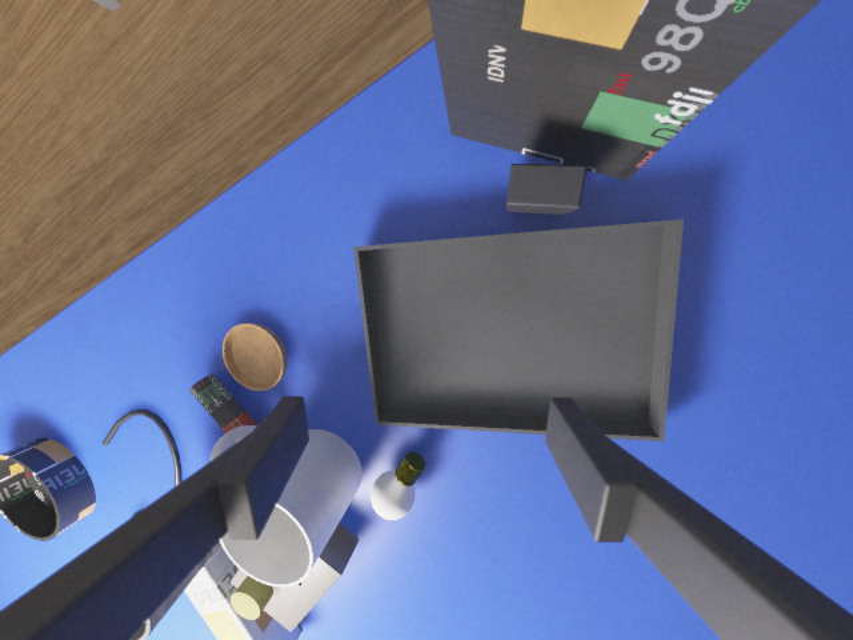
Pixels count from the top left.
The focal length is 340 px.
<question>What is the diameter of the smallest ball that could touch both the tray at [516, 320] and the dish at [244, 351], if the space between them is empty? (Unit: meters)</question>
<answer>0.075</answer>
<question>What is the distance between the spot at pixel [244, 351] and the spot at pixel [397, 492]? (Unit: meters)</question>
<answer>0.163</answer>
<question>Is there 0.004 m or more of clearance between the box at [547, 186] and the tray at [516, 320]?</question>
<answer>yes</answer>
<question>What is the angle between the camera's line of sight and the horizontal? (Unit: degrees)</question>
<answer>71</answer>
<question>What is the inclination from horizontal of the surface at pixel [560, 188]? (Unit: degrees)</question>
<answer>0</answer>
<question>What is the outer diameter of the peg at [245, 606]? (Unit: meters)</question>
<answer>0.028</answer>
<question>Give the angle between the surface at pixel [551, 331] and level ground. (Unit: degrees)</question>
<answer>0</answer>
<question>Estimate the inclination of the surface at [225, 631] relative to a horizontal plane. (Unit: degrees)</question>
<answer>0</answer>
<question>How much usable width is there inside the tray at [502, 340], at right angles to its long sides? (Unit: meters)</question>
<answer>0.118</answer>
